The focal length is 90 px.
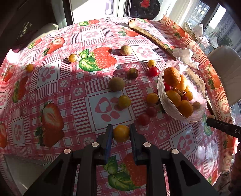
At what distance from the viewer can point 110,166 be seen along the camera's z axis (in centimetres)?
13.0

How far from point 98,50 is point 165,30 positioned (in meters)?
0.338

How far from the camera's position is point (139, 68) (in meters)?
0.197

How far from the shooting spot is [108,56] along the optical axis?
0.200m

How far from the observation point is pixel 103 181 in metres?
0.118

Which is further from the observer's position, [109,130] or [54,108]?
[54,108]

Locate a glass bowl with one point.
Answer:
(161, 93)

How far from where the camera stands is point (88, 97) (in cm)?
16.3

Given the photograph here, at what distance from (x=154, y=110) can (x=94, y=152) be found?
0.388 ft

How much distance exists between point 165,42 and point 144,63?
6.64 inches

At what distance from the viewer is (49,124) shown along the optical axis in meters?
0.136

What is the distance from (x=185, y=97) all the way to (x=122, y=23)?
1.121ft

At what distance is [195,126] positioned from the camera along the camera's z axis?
16.9cm

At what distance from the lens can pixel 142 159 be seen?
0.066 metres

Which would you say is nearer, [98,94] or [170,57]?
[98,94]

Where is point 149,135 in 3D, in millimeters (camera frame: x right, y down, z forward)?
(49, 57, 154)

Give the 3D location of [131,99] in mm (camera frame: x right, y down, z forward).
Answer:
(19, -6, 172)

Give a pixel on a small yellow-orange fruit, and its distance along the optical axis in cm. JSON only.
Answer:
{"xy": [121, 134], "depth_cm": 10.9}

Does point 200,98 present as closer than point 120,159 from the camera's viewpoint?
No
